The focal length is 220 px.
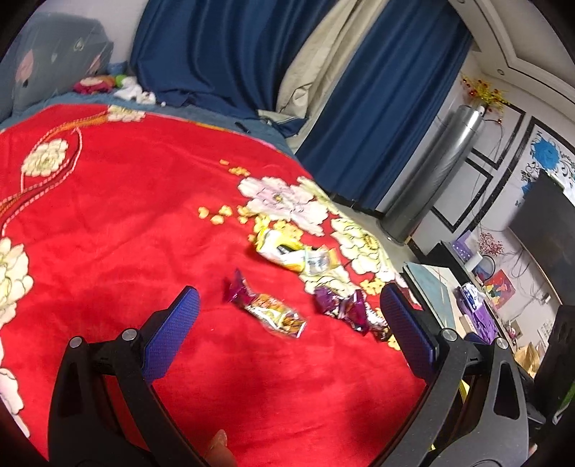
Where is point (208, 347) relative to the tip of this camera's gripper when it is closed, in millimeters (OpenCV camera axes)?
(-60, 55, 13)

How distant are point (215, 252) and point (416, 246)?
104.89 inches

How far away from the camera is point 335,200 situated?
226.8cm

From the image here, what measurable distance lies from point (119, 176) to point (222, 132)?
0.342 m

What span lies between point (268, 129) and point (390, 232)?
1.767 metres

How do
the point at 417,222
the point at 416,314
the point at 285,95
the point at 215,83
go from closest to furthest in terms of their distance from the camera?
the point at 416,314 → the point at 215,83 → the point at 285,95 → the point at 417,222

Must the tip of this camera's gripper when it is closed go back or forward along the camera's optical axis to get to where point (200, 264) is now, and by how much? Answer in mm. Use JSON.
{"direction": "forward", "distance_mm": 71}

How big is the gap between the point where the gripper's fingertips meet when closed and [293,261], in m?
0.131

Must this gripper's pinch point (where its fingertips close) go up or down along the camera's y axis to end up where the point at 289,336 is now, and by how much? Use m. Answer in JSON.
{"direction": "down", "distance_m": 0.065}

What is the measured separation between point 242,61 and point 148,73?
25.42 inches

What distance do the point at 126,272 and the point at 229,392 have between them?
12.7 cm

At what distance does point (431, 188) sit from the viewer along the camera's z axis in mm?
1938

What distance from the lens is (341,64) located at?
1.299 meters

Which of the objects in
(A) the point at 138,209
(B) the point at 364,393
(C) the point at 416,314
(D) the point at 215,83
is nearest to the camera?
(C) the point at 416,314

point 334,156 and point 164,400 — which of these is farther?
point 334,156

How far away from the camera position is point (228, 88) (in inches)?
50.54

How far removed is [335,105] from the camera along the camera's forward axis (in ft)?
5.144

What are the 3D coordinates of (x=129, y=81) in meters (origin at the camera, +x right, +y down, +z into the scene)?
(-0.935, -0.874, 0.829)

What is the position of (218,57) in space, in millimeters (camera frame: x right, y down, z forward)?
(-462, -1148, 1101)

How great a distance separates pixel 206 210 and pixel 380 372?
28.2 centimetres

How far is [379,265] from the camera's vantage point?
14.37 inches

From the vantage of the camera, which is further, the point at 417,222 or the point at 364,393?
the point at 417,222

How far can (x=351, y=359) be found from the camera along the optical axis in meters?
0.194

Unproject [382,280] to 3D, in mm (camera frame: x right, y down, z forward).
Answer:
(161, 87, 343)

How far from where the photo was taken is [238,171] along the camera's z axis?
404 mm

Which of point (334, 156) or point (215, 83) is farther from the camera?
point (334, 156)

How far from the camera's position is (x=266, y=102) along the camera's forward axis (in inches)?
55.44
